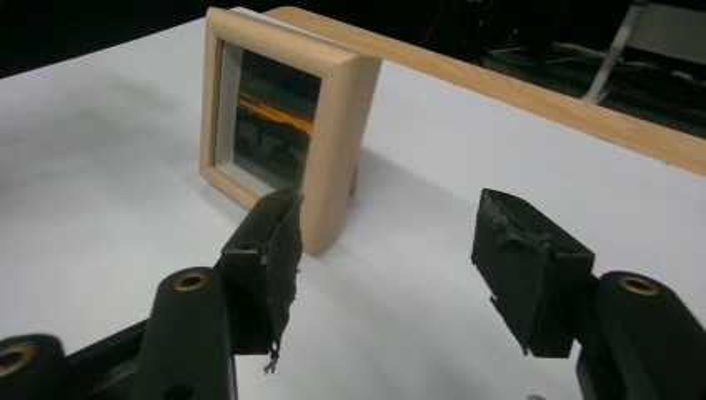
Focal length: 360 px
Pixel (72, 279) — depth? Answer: 22.8 centimetres.
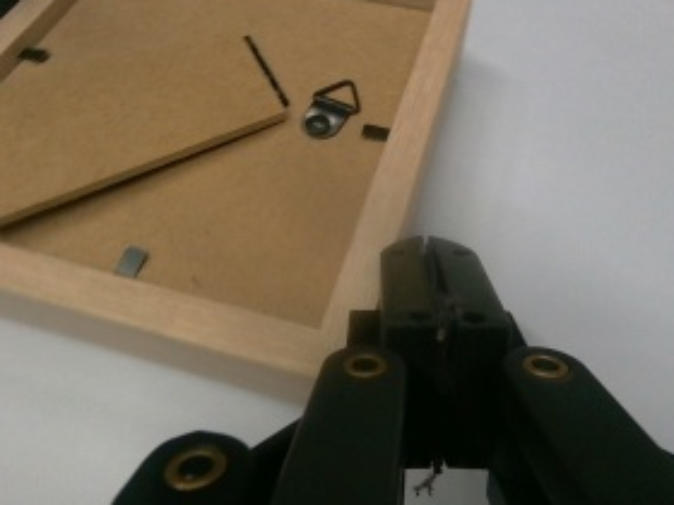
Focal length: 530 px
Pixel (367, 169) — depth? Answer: 12.4 centimetres.
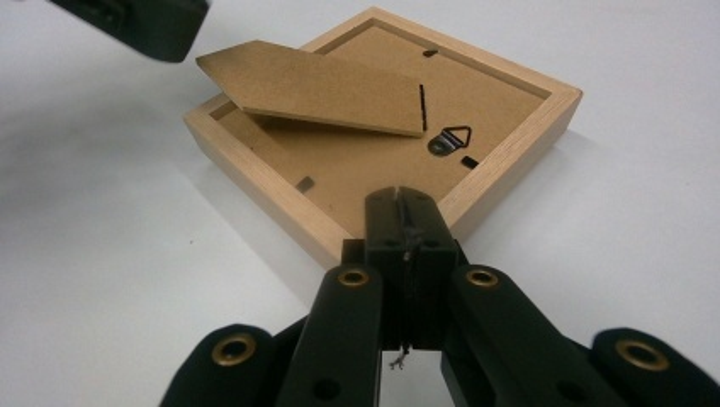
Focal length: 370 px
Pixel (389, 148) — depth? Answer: 14.3 centimetres.
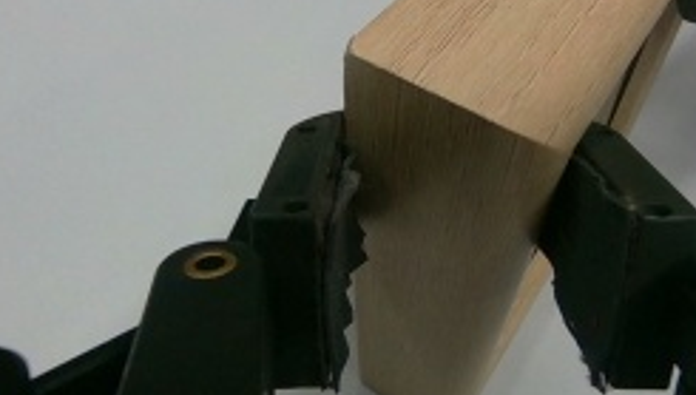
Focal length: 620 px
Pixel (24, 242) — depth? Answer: 20.2 centimetres.
